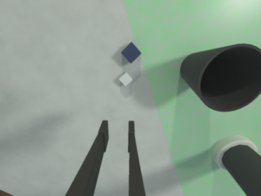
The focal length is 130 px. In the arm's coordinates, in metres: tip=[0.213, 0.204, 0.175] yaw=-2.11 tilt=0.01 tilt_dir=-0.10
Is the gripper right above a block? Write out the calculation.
Block: at (125, 78)
Spot straight below the gripper: (125, 85)
Offset right in the image ≈ 0.002 m
Offset up in the image ≈ 0.019 m
Image right, in the arm's axes = (cos(yaw), sin(yaw)) = (cos(-2.11), sin(-2.11)) = (-0.513, -0.858)
Image up, in the arm's axes = (-sin(yaw), cos(yaw)) = (0.858, -0.513)
Move = offset right · image right + offset up · image up = 0.002 · (-0.513, -0.858) + 0.019 · (0.858, -0.513) = (0.015, -0.011) m
Goal = tip + move = (0.213, 0.204) + (0.015, -0.011) = (0.228, 0.193) m
Distance to move = √(0.015² + (-0.011)²) = 0.019 m
Lined up (within 0.02 m)? 0.019 < 0.02, so yes
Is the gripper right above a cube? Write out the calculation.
Cube: at (131, 52)
Spot straight below the gripper: (125, 85)
Offset right in the image ≈ 0.011 m
Offset up in the image ≈ 0.064 m
Image right, in the arm's axes = (cos(yaw), sin(yaw)) = (cos(-2.11), sin(-2.11)) = (-0.513, -0.858)
Image up, in the arm's axes = (-sin(yaw), cos(yaw)) = (0.858, -0.513)
Move = offset right · image right + offset up · image up = 0.011 · (-0.513, -0.858) + 0.064 · (0.858, -0.513) = (0.049, -0.042) m
Goal = tip + move = (0.213, 0.204) + (0.049, -0.042) = (0.262, 0.162) m
Distance to move = √(0.049² + (-0.042)²) = 0.065 m
Lined up (within 0.02 m)? 0.065 ≥ 0.02, so no
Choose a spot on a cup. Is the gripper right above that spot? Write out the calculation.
Cup: at (225, 76)
Spot straight below the gripper: (125, 85)
Offset right in the image ≈ 0.164 m
Offset up in the image ≈ 0.032 m
Image right, in the arm's axes = (cos(yaw), sin(yaw)) = (cos(-2.11), sin(-2.11)) = (-0.513, -0.858)
Image up, in the arm's axes = (-sin(yaw), cos(yaw)) = (0.858, -0.513)
Move = offset right · image right + offset up · image up = 0.164 · (-0.513, -0.858) + 0.032 · (0.858, -0.513) = (-0.057, -0.157) m
Goal = tip + move = (0.213, 0.204) + (-0.057, -0.157) = (0.156, 0.047) m
Distance to move = √((-0.057)² + (-0.157)²) = 0.167 m
Lined up (within 0.02 m)? 0.167 ≥ 0.02, so no
